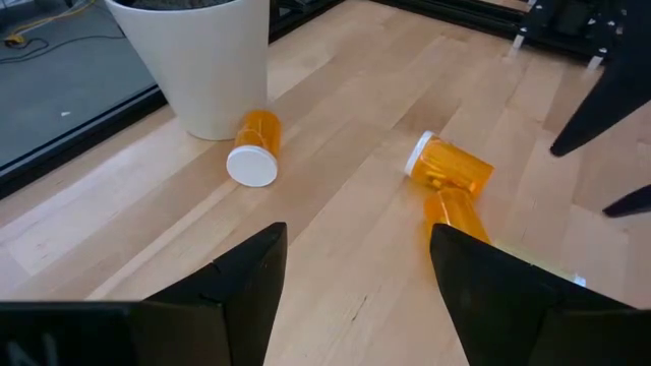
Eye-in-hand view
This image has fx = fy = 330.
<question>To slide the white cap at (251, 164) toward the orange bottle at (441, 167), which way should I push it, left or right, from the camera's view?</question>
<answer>right</answer>
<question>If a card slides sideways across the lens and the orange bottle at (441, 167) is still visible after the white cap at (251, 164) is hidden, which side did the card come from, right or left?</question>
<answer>left</answer>
